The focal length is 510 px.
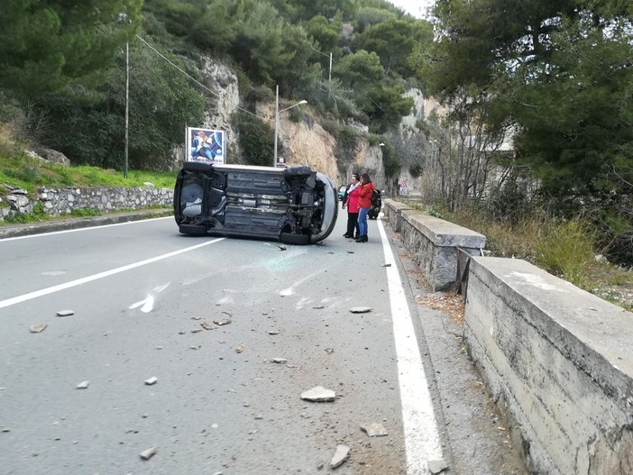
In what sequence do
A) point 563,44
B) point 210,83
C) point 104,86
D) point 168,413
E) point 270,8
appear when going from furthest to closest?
point 270,8, point 210,83, point 104,86, point 563,44, point 168,413

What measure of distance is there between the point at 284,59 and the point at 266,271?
43.1 meters

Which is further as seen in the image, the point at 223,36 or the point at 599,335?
the point at 223,36

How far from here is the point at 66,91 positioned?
17969 mm

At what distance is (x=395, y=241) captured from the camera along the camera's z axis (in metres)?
14.7

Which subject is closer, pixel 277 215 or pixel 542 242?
pixel 542 242

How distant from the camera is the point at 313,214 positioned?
11.8 m

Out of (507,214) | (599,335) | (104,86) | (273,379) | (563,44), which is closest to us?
(599,335)

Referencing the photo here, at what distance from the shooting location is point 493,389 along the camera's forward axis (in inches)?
140

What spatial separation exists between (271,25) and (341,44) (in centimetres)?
2299

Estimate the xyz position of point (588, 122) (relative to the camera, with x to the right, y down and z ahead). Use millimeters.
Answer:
(6088, -2585, 11453)

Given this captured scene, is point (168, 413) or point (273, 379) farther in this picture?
point (273, 379)

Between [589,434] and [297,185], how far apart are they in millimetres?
9760

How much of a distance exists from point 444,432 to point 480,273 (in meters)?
1.59

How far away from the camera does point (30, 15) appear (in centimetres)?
1275

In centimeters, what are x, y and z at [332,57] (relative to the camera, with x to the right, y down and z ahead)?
(191, -2182, 6188)

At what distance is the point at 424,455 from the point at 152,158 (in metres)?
33.4

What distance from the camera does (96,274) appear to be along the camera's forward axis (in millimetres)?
7414

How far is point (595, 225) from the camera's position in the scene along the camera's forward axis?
33.5 feet

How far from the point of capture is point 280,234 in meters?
11.9

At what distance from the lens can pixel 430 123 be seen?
21.2m

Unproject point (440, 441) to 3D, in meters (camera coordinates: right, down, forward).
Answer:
(0.74, 1.22, 3.06)

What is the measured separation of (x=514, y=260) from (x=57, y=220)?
13468 millimetres
